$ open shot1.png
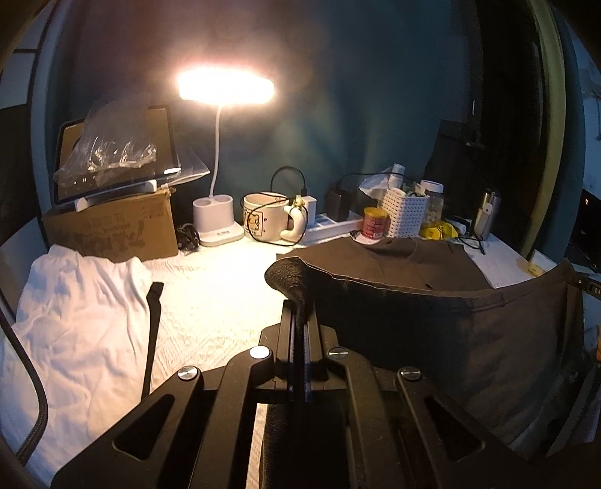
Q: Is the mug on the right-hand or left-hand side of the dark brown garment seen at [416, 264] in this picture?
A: left
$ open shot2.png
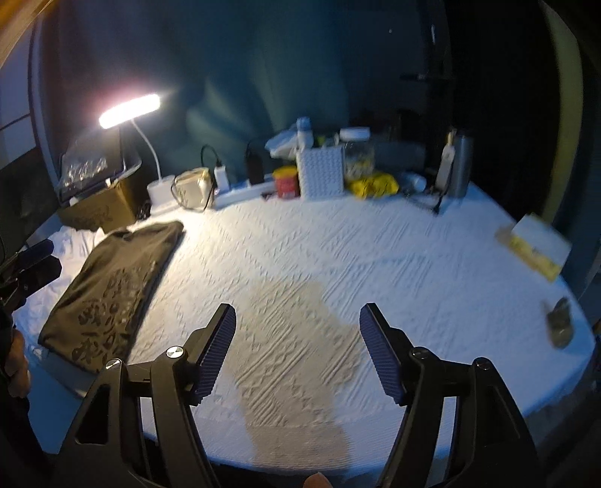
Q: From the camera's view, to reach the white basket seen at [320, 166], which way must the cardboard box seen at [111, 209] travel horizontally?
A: right
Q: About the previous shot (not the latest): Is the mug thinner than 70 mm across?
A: Nope
